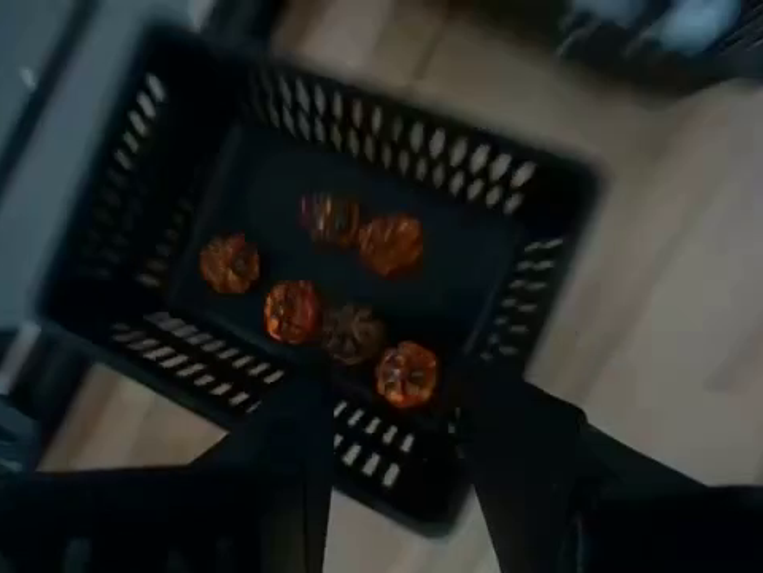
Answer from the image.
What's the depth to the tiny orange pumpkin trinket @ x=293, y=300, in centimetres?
19.2 cm
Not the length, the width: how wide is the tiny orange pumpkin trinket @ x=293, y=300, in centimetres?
2.1 cm
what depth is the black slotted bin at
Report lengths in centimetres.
20.9 cm
